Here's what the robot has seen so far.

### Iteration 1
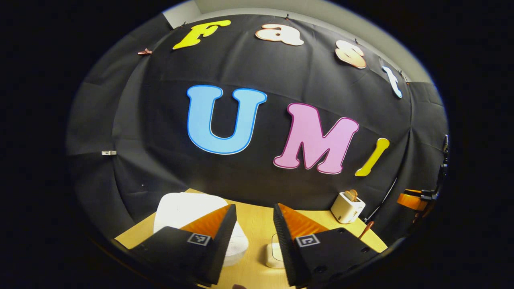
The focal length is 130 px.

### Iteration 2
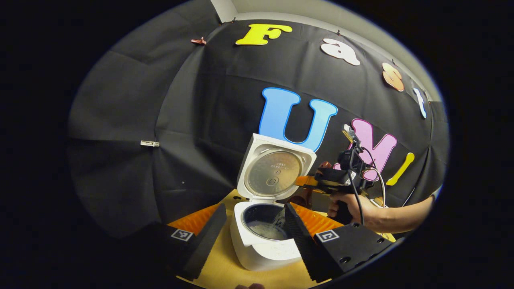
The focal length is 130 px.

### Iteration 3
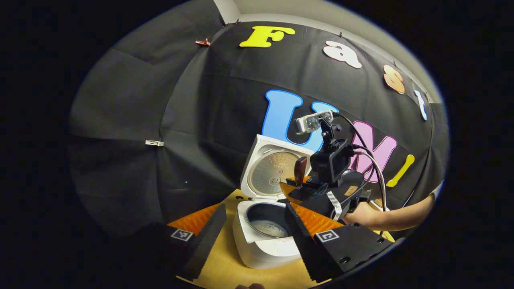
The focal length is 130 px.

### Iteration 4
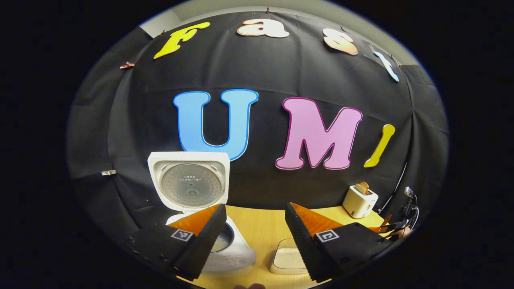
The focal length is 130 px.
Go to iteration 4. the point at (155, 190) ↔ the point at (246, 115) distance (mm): 718
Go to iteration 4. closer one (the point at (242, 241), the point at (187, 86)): point at (242, 241)
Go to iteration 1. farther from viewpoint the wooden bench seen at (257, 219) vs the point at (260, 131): wooden bench seen at (257, 219)
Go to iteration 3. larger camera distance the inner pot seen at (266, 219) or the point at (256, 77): point at (256, 77)
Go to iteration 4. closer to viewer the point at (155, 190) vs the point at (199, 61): point at (199, 61)
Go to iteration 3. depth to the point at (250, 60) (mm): 511
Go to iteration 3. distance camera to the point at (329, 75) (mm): 445
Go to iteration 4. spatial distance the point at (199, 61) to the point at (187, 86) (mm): 132
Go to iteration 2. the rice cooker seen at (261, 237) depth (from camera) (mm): 250
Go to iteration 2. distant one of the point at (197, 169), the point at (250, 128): point at (197, 169)
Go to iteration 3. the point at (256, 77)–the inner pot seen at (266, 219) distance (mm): 711
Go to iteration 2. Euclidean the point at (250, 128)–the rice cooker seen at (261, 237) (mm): 477
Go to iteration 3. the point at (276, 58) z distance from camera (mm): 485
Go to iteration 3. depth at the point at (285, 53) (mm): 468
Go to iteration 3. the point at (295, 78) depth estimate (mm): 489
